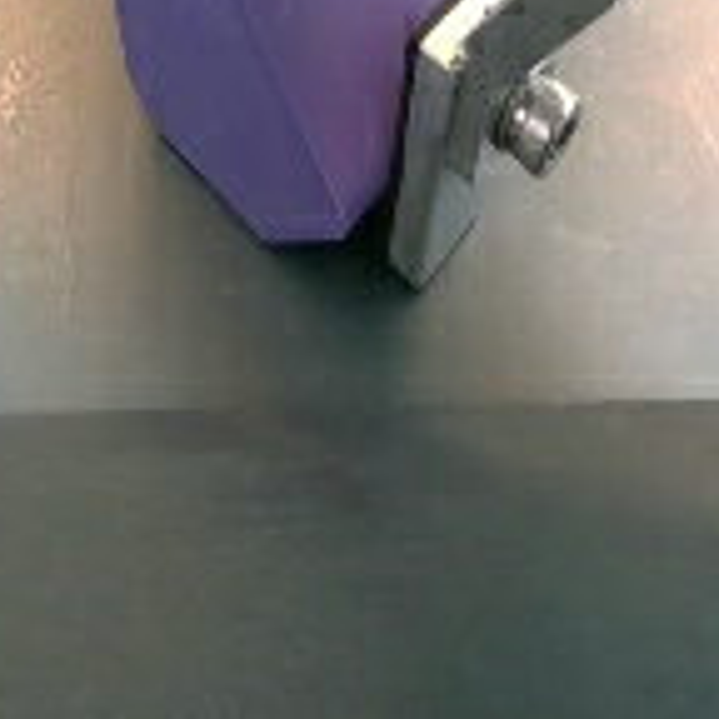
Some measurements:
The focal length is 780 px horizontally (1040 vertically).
Of pixel (307, 277) and pixel (426, 496), the more remote from the camera is pixel (307, 277).
Measured from the camera, pixel (202, 302) is 13.4 centimetres away.
In this image, the depth of pixel (576, 212) is roughly 14.5 centimetres.
